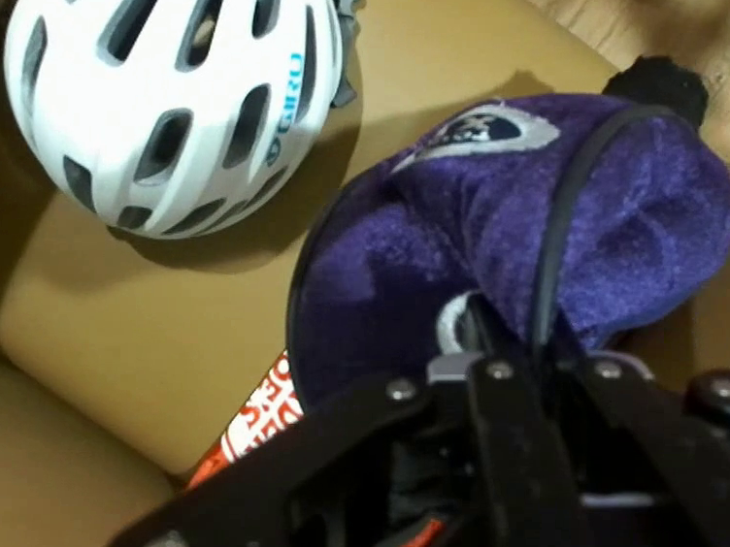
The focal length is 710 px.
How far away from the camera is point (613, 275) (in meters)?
0.159

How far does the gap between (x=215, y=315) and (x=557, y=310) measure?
18.26 inches

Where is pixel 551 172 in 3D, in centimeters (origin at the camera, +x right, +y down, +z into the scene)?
(4.1, -2.2, 15.3)

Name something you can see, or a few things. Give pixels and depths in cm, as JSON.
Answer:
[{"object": "cover", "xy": [638, 225], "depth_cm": 16.2}]

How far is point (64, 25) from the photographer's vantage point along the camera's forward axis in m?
0.440

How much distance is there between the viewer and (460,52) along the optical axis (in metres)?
0.565

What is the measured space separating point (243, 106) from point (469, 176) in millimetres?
331

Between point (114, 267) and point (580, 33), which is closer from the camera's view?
point (114, 267)

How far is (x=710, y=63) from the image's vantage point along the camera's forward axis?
102.4 cm

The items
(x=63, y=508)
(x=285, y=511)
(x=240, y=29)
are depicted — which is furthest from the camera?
(x=63, y=508)

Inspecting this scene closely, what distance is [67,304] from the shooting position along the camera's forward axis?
59.2 cm

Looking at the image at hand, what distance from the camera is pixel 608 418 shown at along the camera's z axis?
115mm

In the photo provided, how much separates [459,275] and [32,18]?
0.401 metres

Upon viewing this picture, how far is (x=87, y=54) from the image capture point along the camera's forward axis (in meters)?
0.438

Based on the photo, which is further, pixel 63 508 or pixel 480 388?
pixel 63 508

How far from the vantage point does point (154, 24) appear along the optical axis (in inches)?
17.14

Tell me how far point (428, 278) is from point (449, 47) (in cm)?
44.0

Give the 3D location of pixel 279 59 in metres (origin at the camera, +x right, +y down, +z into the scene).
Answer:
(-0.055, -0.138, 0.462)
